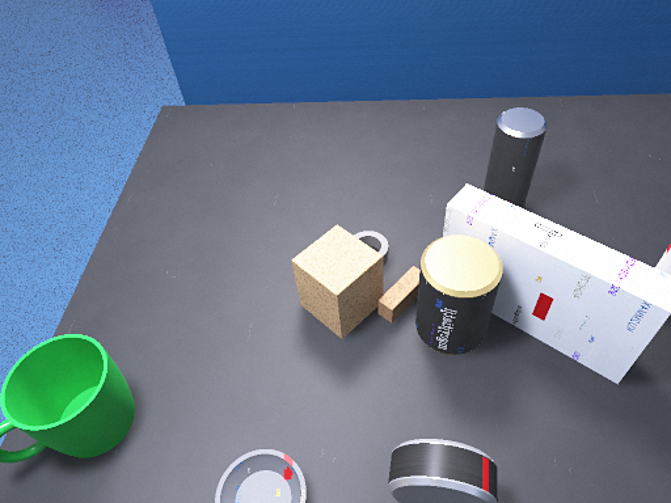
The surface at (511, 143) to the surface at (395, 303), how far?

Approximately 21 cm

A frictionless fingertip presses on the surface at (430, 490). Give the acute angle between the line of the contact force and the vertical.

Approximately 89°

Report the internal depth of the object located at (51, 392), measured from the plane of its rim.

Approximately 8 cm

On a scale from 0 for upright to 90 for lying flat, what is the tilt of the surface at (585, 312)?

Approximately 0°

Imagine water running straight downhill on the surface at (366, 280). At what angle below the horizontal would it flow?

Approximately 89°

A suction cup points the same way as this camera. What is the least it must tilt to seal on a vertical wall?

Approximately 49°

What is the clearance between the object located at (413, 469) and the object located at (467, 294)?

Approximately 12 cm

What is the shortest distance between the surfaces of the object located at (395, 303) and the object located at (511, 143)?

Approximately 14 cm

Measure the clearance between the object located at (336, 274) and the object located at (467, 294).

Approximately 4 cm

